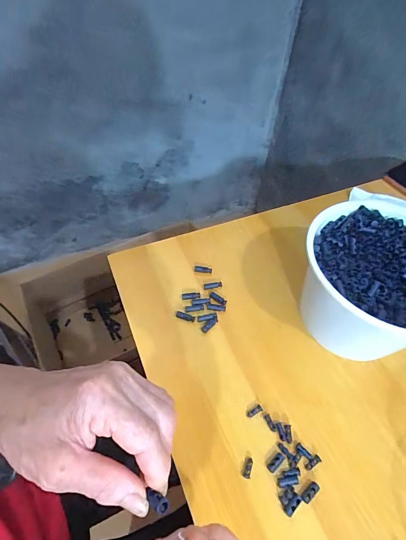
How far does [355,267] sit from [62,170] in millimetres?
789

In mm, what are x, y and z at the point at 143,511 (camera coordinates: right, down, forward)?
(-35, 141, 186)

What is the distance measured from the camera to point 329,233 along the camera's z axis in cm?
35.6

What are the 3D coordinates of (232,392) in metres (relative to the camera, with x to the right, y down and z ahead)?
(0.032, 0.131, 0.340)

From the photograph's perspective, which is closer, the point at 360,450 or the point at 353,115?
the point at 360,450

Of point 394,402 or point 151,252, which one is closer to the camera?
point 394,402

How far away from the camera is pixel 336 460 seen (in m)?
0.31

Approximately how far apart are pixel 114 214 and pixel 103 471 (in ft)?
3.03

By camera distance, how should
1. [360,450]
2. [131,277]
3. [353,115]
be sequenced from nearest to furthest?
[360,450], [131,277], [353,115]

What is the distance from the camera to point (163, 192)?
1.03m

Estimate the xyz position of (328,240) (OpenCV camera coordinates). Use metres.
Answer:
(0.139, -0.032, 0.351)

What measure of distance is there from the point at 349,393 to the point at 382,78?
823 millimetres

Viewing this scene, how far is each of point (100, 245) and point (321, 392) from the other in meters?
0.89

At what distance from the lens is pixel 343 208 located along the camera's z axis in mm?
365

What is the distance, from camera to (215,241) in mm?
469

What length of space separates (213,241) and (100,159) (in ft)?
1.79

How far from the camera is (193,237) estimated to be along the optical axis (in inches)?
18.55

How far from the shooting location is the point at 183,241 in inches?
18.28

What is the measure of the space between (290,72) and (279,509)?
91.3 cm

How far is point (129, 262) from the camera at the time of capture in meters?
0.44

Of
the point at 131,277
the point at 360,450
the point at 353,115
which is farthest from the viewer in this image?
the point at 353,115

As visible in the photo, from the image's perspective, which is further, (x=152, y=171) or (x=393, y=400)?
(x=152, y=171)

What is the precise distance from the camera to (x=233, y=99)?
0.85 metres
